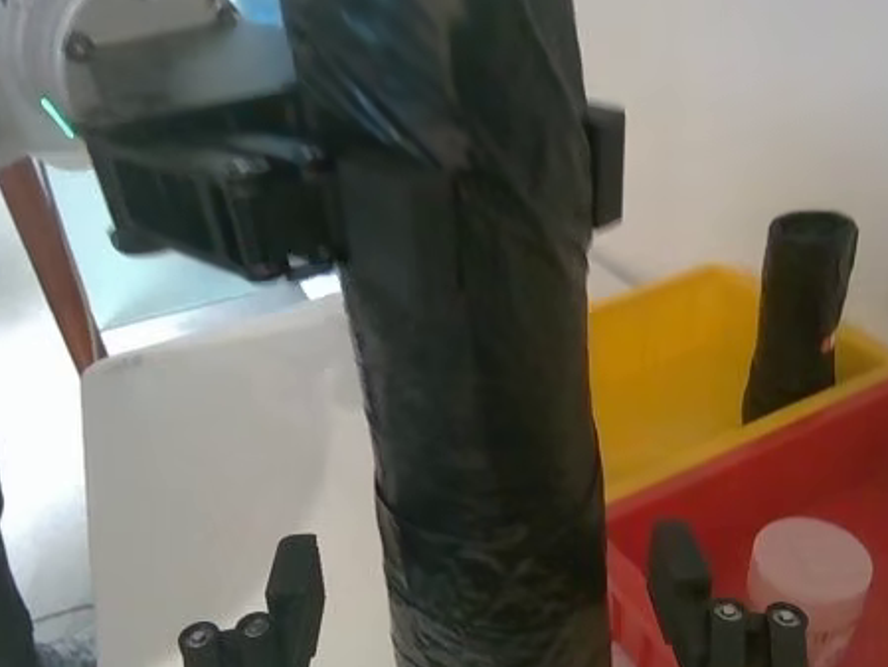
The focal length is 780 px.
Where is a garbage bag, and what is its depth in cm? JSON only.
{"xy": [436, 40], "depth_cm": 10.7}
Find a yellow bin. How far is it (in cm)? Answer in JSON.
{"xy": [673, 343], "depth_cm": 59.2}
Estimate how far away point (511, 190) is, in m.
0.118
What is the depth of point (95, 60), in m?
0.202
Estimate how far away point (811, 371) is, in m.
0.459
